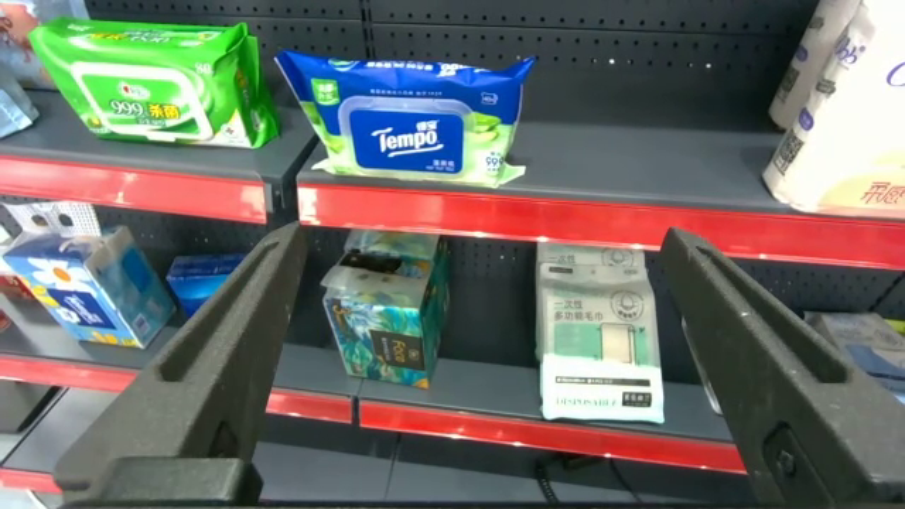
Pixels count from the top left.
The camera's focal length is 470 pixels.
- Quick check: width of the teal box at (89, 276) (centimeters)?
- Approx. 20.5 cm.
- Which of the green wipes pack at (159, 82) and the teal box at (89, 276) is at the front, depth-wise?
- The green wipes pack.
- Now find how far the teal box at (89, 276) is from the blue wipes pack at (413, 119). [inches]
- Approx. 22.4 in.
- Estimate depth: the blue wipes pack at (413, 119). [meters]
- Approx. 0.379 m.
